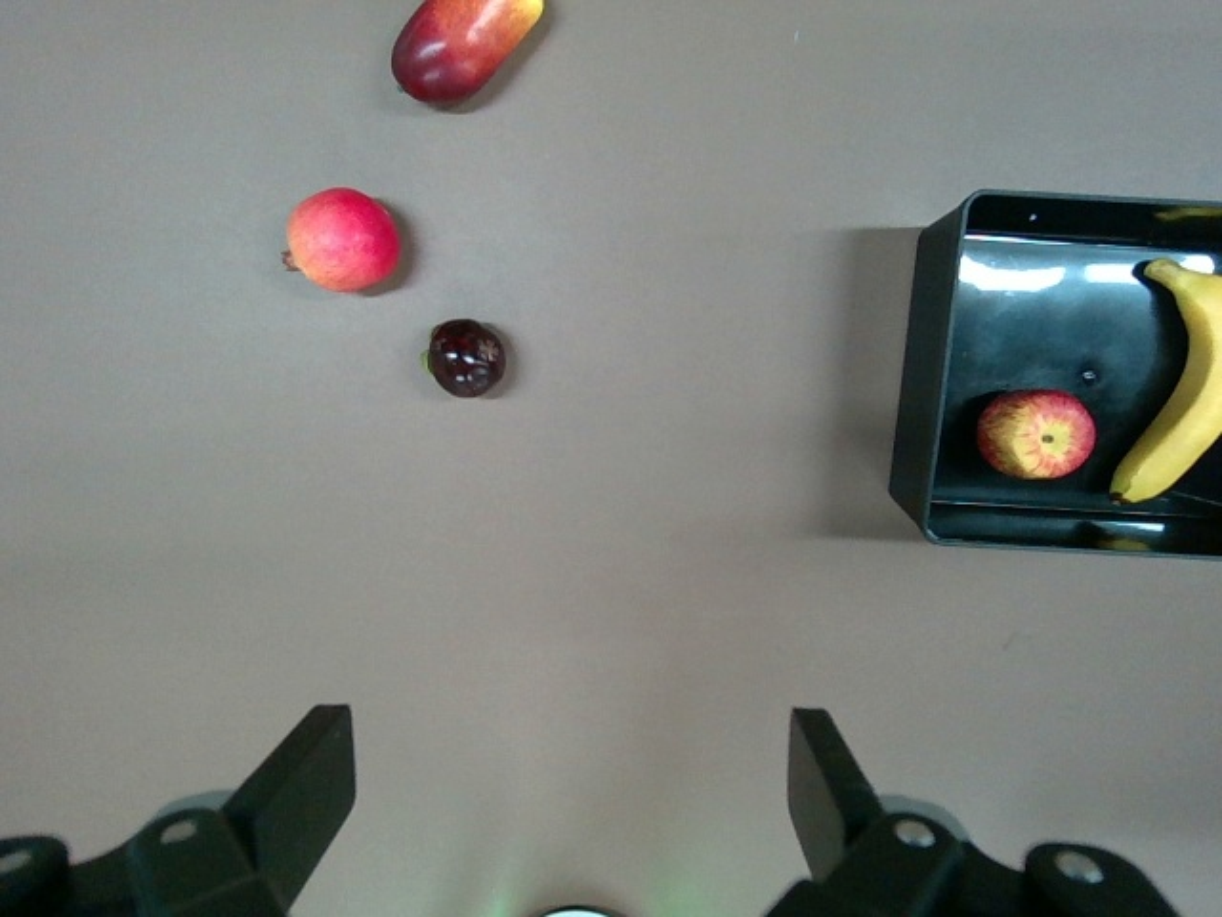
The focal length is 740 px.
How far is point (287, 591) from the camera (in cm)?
64.9
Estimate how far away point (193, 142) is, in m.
0.58
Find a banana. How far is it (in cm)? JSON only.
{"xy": [1186, 428], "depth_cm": 56.3}
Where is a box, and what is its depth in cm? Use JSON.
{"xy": [1033, 297], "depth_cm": 58.8}
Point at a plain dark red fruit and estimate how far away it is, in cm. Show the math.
Pixel: (464, 348)
Endpoints: (428, 358), (505, 358)
Size in pixels = 505 − 428 = 77 px
Real size ≈ 5.8 cm
Distance from the camera = focal length × real size ÷ size in pixels = 740 × 5.8 ÷ 77 = 55.7 cm
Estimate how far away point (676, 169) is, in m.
0.58
